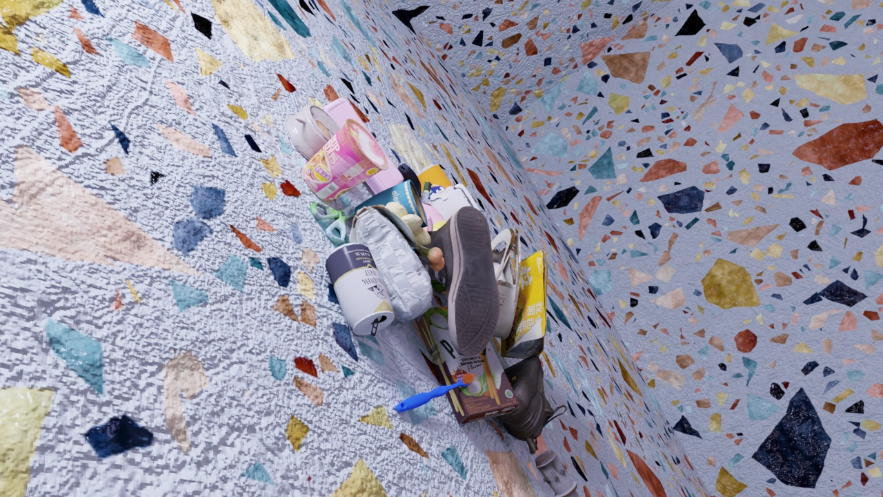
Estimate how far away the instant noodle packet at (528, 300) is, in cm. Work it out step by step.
Edge pixels: (536, 251), (522, 359)
True span ≈ 20.4 cm
Span in the image = √((536 − 522)² + (359 − 251)²) = 109 px
Focal length ≈ 630 px
Depth = focal length × true span ÷ span in the image = 630 × 20.4 ÷ 109 = 117.9 cm
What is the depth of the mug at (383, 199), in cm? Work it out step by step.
Edge pixels: (356, 207), (423, 221)
True span ≈ 11.3 cm
Span in the image = √((423 − 356)² + (221 − 207)²) = 68 px
Depth = focal length × true span ÷ span in the image = 630 × 11.3 ÷ 68 = 104.7 cm
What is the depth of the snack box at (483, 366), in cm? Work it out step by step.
Edge pixels: (442, 307), (490, 417)
True span ≈ 19.1 cm
Span in the image = √((490 − 442)² + (417 − 307)²) = 120 px
Depth = focal length × true span ÷ span in the image = 630 × 19.1 ÷ 120 = 100.3 cm
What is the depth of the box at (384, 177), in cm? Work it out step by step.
Edge pixels: (332, 100), (390, 187)
True span ≈ 20.1 cm
Span in the image = √((390 − 332)² + (187 − 100)²) = 105 px
Depth = focal length × true span ÷ span in the image = 630 × 20.1 ÷ 105 = 120.6 cm
